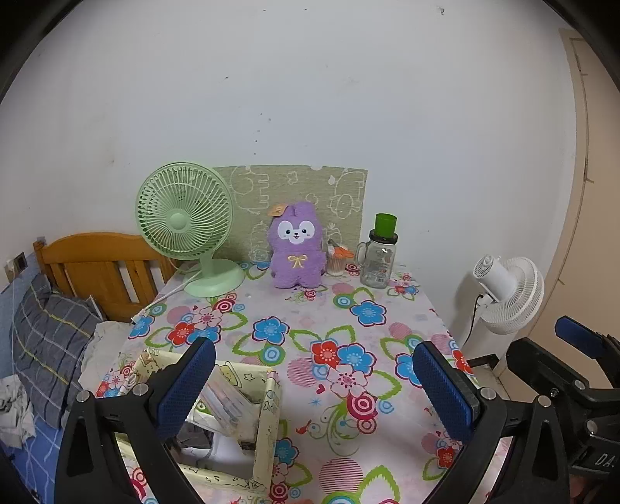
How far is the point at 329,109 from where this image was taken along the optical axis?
1.689ft

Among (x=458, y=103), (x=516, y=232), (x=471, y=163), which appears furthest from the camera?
(x=516, y=232)

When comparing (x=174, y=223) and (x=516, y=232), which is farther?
(x=516, y=232)

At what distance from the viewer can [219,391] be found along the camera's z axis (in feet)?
0.752

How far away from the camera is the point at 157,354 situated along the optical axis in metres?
0.268

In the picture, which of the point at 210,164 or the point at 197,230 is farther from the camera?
the point at 210,164

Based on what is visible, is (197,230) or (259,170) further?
(259,170)

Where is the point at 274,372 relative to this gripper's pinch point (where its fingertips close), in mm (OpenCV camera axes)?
(-46, 90, 141)

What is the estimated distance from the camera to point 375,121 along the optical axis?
532mm

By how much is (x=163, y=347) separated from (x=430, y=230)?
31.30 inches

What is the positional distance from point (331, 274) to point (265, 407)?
0.473 metres

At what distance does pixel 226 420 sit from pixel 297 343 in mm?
241

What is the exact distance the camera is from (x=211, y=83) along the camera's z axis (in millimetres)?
446

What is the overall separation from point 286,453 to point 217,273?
1.564ft

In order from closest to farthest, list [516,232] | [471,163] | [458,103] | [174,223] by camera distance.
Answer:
[174,223] → [458,103] → [471,163] → [516,232]

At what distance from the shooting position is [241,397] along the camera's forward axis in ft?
0.752

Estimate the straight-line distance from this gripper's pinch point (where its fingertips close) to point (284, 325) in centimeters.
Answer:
36.1

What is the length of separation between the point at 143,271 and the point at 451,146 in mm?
1078

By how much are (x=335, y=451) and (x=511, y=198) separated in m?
0.972

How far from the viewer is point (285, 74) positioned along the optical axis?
456 millimetres

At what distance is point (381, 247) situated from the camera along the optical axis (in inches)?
22.02

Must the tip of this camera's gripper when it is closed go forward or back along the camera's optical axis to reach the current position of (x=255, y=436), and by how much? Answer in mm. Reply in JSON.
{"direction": "forward", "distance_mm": 76}

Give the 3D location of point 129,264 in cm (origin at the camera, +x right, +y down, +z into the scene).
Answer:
(-64.2, -2.2, 65.8)

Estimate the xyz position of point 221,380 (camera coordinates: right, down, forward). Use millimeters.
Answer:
(-108, 131, 249)

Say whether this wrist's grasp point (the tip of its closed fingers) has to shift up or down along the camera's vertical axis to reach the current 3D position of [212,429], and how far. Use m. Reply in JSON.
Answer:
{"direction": "down", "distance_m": 0.141}

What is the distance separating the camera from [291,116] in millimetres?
519

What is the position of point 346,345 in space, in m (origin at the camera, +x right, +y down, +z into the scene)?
(0.065, 0.143, 0.437)
